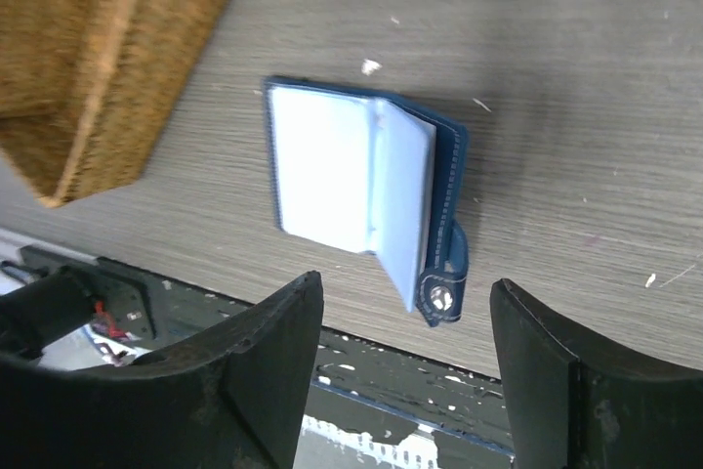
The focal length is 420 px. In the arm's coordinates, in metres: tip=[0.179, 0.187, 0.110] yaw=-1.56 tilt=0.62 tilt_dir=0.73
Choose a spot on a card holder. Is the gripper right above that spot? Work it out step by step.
Card holder: pixel (350, 175)
Going straight down, the gripper lands at: (450, 236)
Offset right in the picture ≈ -0.078 m
Offset up in the picture ≈ 0.007 m
Picture right, in the arm's axes = (cos(yaw), sin(yaw)) = (cos(-1.56), sin(-1.56)) = (0.011, -1.000)
Picture up, in the arm's axes = (-sin(yaw), cos(yaw)) = (1.000, 0.011)
Move = offset right × picture right + offset up × picture up = -0.078 × (0.011, -1.000) + 0.007 × (1.000, 0.011) = (0.006, 0.078) m
Target = tip + move = (0.179, 0.187) + (0.006, 0.078) = (0.185, 0.265) m
Distance to move = √(0.006² + 0.078²) = 0.078 m
Lined up (within 0.02 m)? 0.078 ≥ 0.02, so no
